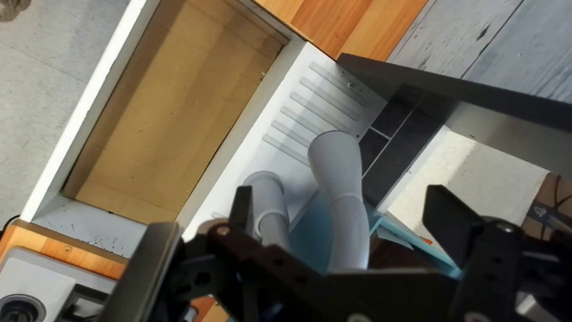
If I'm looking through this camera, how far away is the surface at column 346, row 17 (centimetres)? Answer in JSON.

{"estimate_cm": 33.5}

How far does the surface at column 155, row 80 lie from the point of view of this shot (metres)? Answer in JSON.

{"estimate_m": 0.406}

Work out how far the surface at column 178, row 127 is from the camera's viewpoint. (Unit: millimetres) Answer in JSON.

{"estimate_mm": 435}

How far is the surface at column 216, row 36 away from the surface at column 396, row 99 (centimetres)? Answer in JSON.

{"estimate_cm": 23.1}

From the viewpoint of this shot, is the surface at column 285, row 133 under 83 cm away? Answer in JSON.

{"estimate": true}

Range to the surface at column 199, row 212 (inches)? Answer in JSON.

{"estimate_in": 14.9}

